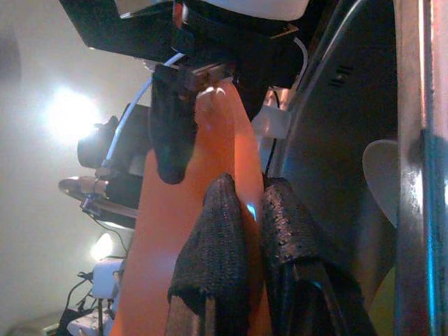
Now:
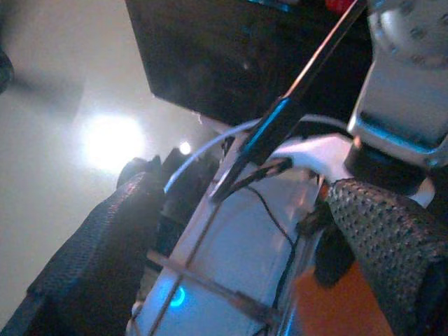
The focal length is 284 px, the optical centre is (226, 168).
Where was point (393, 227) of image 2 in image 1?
on the gripper
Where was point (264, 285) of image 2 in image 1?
hidden
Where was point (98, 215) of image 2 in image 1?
on the gripper
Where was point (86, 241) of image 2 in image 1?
on the gripper
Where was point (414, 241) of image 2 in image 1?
on the gripper
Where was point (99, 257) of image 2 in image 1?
on the gripper
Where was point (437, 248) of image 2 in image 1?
on the gripper
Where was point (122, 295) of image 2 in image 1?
on the gripper
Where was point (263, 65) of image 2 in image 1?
out of view
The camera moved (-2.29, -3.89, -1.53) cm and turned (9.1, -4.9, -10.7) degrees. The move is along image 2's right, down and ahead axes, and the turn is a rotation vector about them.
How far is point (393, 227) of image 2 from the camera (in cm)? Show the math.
In image 1: it moves with the camera, so can't triangulate
Depth by eye ~ 7.1 cm
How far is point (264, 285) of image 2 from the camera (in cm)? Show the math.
In image 1: hidden, so can't triangulate
Depth by eye ~ 56.3 cm
